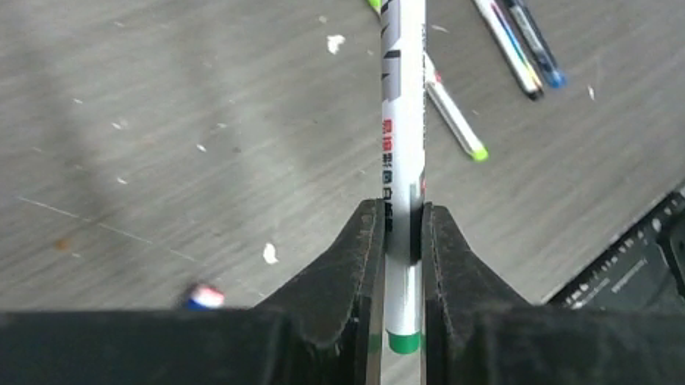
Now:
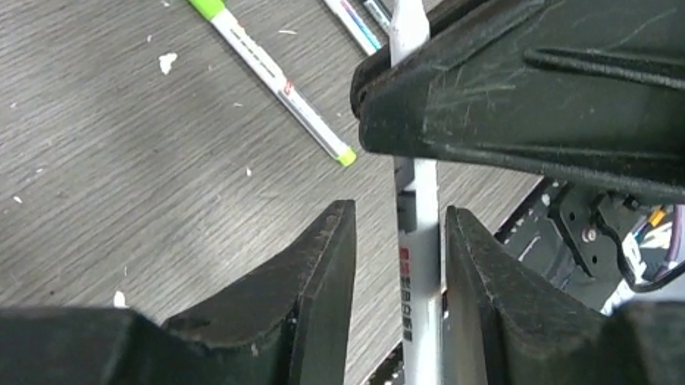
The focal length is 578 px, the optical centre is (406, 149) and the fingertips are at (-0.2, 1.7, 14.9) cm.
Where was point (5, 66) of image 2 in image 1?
[206, 30]
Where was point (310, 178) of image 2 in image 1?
[443, 168]
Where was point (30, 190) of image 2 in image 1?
[212, 141]
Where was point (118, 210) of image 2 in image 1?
[278, 170]
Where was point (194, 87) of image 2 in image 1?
[354, 68]
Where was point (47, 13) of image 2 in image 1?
out of view
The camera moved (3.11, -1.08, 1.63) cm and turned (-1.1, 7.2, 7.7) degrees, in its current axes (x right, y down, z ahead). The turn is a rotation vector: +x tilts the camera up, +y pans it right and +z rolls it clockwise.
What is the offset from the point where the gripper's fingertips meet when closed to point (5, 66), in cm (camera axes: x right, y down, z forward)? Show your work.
In image 1: (206, 30)
Lens distortion: small
Without the rotation = (206, 30) rotated by (1.1, -7.2, -7.7) degrees = (104, 46)
Disparity in x = 104 - 5 = 99 px
Pixels from centre = 104 - 406 = -302 px
Depth = (focal length × move right - pixels from centre × move ahead) / disparity = (578 × 3.11 - (-302) × 1.63) / 99 = (1797.58 - (-492.26)) / 99 = 2289.84 / 99 = 23.1 cm
Right of the camera ≈ -16.3 cm
Down from the camera ≈ -3.4 cm
Offset = (right, down, depth) - fingertips = (-16.3, -3.4, 23.1) - (-0.2, 1.7, 14.9) = (-16.1, -5.1, 8.2) cm
Between the fingers? no
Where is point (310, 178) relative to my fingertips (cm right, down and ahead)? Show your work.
In image 1: (443, 168)
Lens distortion: small
Without the rotation = (443, 168) rotated by (1.1, -7.2, -7.7) degrees = (372, 157)
Disparity in x = 372 - 310 = 62 px
Pixels from centre = 372 - 406 = -34 px
Depth = (focal length × move right - pixels from centre × move ahead) / disparity = (578 × 3.11 - (-34) × 1.63) / 62 = (1797.58 - (-55.42)) / 62 = 1853 / 62 = 29.9 cm
Right of the camera = (x - centre x) × depth / focal length = (310 - 406) × 29.9 / 578 = -5.0 cm
Down from the camera = (y - centre y) × depth / focal length = (178 - 149) × 29.9 / 578 = 1.5 cm
Offset = (right, down, depth) - fingertips = (-5.0, 1.5, 29.9) - (-0.2, 1.7, 14.9) = (-4.8, -0.2, 15.0) cm
Between the fingers? no
